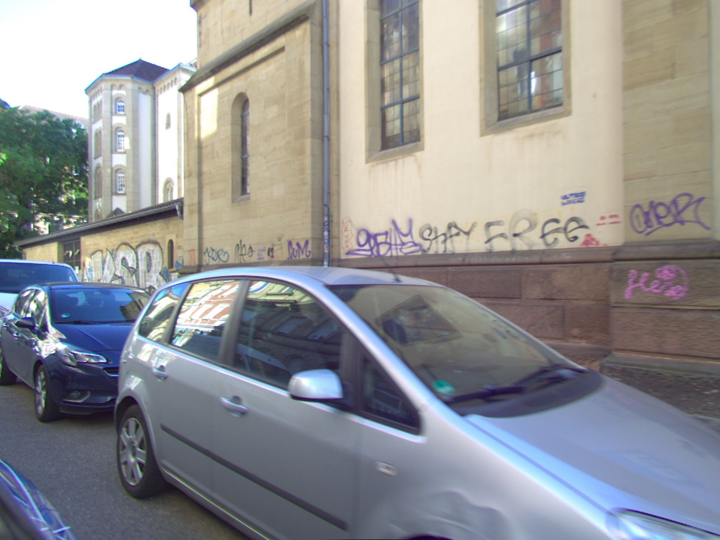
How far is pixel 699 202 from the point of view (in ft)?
14.7

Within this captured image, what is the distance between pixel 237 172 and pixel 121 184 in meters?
24.3

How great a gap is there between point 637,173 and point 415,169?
3567mm

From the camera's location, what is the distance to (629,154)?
5.38m

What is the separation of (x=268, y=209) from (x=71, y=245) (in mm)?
16229

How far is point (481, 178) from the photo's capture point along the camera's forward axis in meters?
6.76

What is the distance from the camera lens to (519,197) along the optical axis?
6342 millimetres

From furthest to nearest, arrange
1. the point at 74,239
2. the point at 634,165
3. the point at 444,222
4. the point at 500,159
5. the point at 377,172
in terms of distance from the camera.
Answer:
the point at 74,239, the point at 377,172, the point at 444,222, the point at 500,159, the point at 634,165

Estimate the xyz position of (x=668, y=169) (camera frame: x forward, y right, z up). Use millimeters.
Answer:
(4642, 3294, 1044)

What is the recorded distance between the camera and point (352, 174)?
865 cm

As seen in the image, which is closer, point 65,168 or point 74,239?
point 74,239

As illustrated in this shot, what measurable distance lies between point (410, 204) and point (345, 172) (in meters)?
1.78

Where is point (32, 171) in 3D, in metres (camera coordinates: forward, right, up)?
(25.36, -17.84, 5.22)

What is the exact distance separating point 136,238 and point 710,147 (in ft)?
51.8

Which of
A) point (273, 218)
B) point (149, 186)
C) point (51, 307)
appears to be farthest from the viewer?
point (149, 186)

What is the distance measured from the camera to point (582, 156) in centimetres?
575

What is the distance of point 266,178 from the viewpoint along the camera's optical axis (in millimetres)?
9955

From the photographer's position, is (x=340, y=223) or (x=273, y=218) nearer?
(x=340, y=223)

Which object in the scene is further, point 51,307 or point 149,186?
point 149,186

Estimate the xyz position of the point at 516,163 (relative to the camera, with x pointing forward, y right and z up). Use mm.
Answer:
(6366, 2256, 1489)

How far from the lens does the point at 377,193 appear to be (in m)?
8.17

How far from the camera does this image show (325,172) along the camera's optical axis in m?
8.93

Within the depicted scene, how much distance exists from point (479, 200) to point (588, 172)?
1.59 metres
